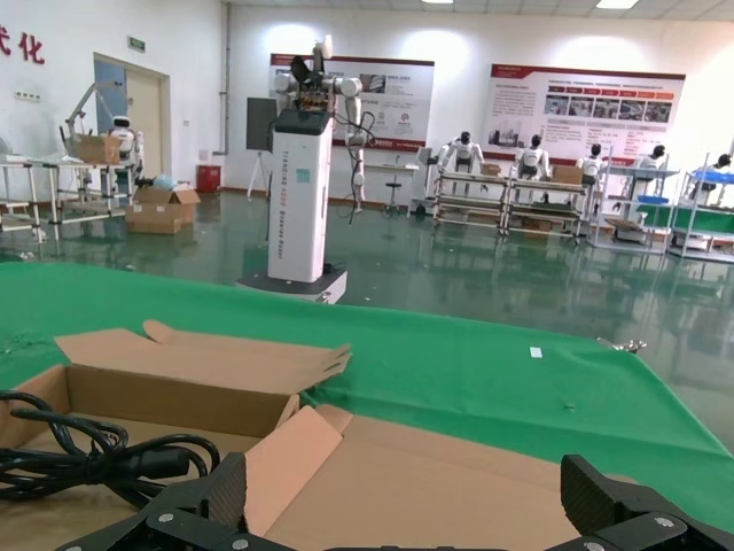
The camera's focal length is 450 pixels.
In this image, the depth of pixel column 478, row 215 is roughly 597 centimeters.
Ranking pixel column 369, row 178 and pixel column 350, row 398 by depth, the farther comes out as pixel column 369, row 178.
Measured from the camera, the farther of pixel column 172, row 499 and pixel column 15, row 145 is pixel column 15, row 145.
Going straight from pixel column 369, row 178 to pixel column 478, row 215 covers 169 centimeters.
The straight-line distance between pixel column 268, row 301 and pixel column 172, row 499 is 71 centimeters.
